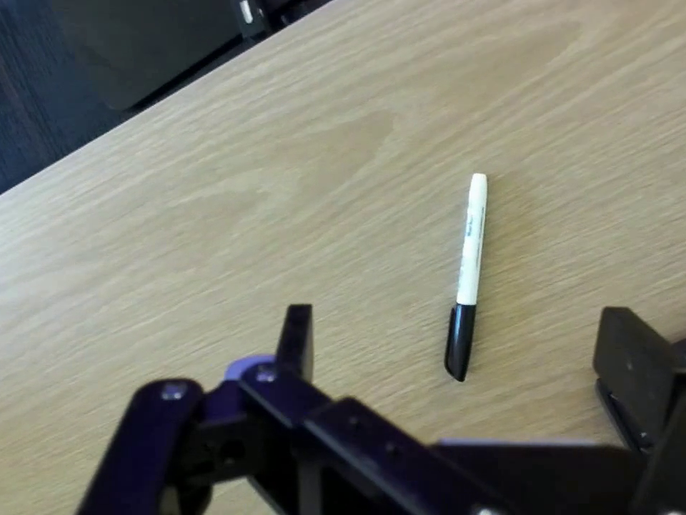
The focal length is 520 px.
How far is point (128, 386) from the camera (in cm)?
41.4
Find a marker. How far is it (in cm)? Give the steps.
Pixel: (461, 331)
Endpoints: (455, 378), (480, 174)
Apparent span = √((480 - 455)² + (378 - 174)²) = 206 px
True span ≈ 14.0 cm
Depth = focal length × true span / apparent span = 520 × 14.0 / 206 = 35.3 cm
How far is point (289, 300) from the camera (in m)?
0.386
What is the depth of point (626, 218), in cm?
34.5
